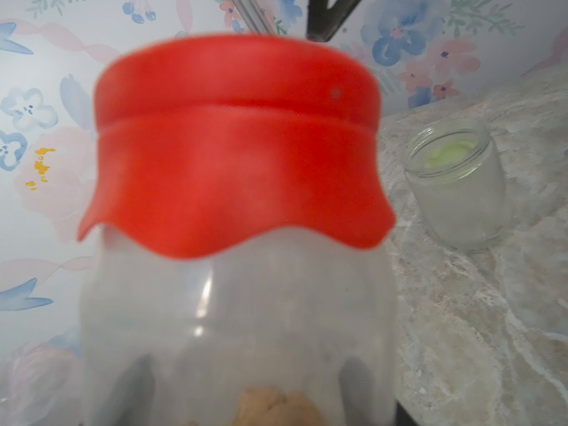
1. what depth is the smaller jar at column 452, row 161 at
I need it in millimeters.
It's about 282 millimeters away.
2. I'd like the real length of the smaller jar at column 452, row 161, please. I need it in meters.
Around 0.147 meters, longest side.
